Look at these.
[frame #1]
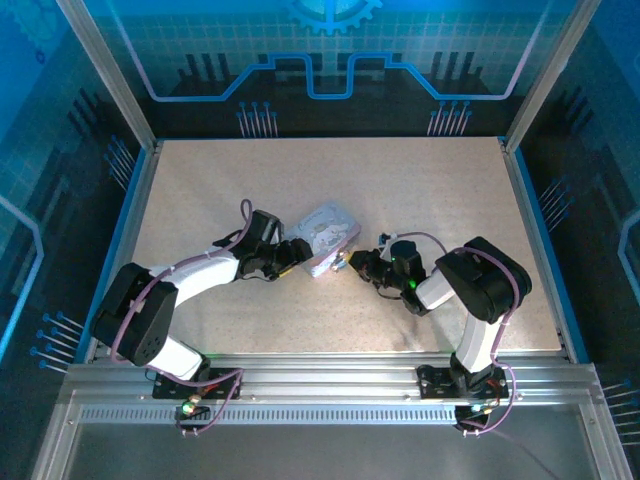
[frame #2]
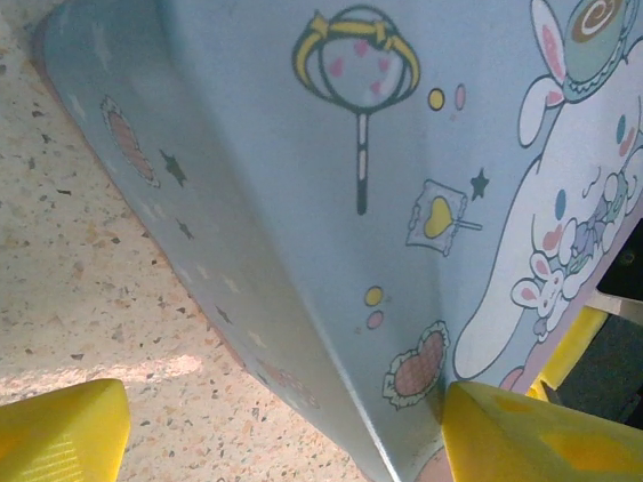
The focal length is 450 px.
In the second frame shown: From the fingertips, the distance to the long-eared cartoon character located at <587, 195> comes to 3.6 inches.
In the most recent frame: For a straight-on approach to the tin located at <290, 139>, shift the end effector 0.0 inches to the right and 2.3 inches up.
